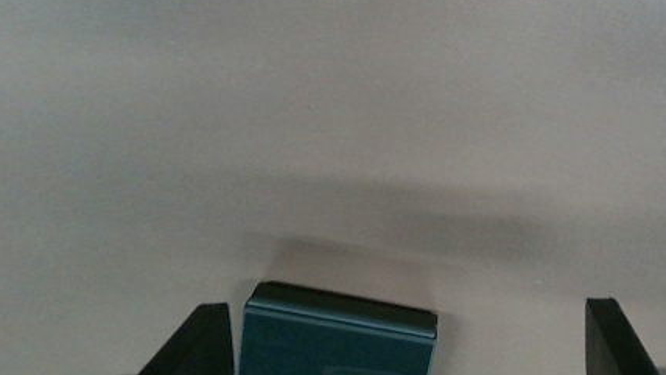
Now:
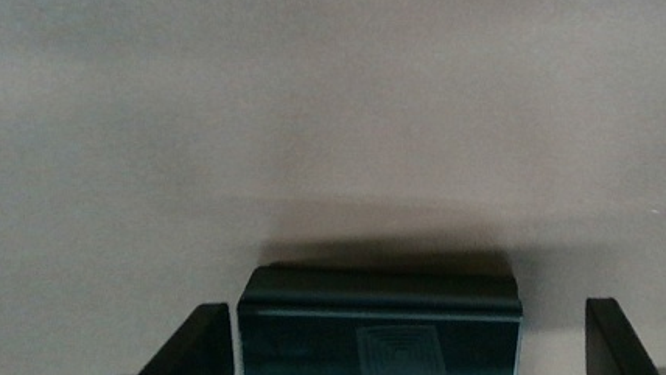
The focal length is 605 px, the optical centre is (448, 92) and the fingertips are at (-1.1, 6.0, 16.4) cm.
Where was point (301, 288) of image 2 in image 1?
[296, 301]
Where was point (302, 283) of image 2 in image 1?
[298, 298]
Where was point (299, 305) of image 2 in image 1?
[294, 314]
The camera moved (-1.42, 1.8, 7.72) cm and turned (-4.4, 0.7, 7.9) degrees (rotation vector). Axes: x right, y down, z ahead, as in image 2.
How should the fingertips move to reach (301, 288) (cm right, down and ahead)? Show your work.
In image 1: (296, 301)
Lens distortion: small
Corrected for the turn = (296, 301) rotated by (4.4, -0.7, -7.9) degrees = (318, 270)
Parallax in y = 270 - 288 = -18 px
Pixels from centre = 270 - 92 = 178 px
Depth = (focal length * move down - pixels from centre * move ahead) / parallax = (605 * 1.8 - 178 * 7.72) / (-18) = (1089 - 1374.16) / (-18) = -285.16 / (-18) = 15.8 cm
Right of the camera = (x - centre x) * depth / focal length = (301 - 448) * 15.8 / 605 = -3.8 cm
Down from the camera = (y - centre y) * depth / focal length = (288 - 92) * 15.8 / 605 = 5.1 cm
From the fingertips = (right, down, depth) - fingertips = (-3.8, 5.1, 15.8) - (-1.1, 6.0, 16.4) = (-2.7, -0.9, -0.6) cm
Would closing now pinch that exact spot? maybe
